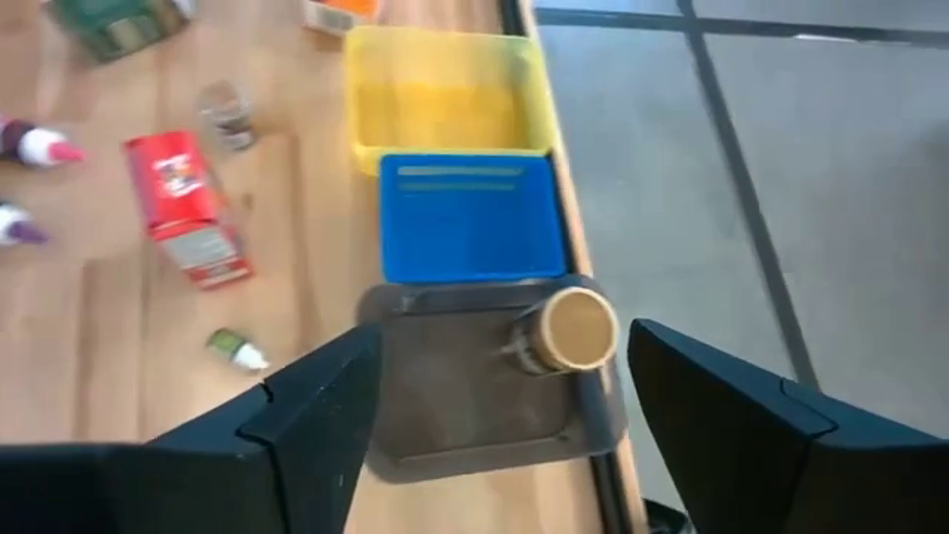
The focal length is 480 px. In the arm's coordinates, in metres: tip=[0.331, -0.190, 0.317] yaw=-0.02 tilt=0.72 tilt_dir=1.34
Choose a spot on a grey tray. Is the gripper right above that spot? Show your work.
Grey tray: at (444, 401)
Where the gripper would land: (415, 411)
Offset right in the image: about 0.025 m
Offset up in the image: about 0.009 m
Image right, in the arm's axes = (cos(yaw), sin(yaw)) = (cos(-0.02), sin(-0.02)) = (1.000, -0.020)
Image up, in the arm's axes = (-sin(yaw), cos(yaw)) = (0.020, 1.000)
Move = offset right * image right + offset up * image up = 0.025 * (1.000, -0.020) + 0.009 * (0.020, 1.000) = (0.025, 0.008) m
Goal = tip + move = (0.331, -0.190) + (0.025, 0.008) = (0.356, -0.182) m
Distance to move = sqrt(0.025^2 + 0.008^2) = 0.026 m
Lined up (within 0.02 m)? 0.026 >= 0.02, so no
